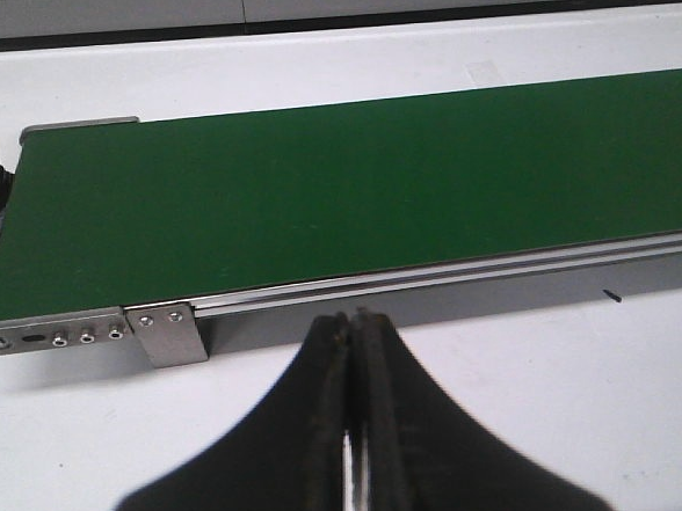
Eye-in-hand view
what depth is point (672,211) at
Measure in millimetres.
Close to 353 mm.

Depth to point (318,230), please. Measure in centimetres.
34.4 cm or so.

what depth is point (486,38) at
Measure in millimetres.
Point (486,38) sits about 574 mm away.

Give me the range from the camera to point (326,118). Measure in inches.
That's 15.8 in.

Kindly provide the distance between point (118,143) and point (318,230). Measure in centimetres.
Close to 15.4 cm.

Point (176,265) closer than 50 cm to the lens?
yes

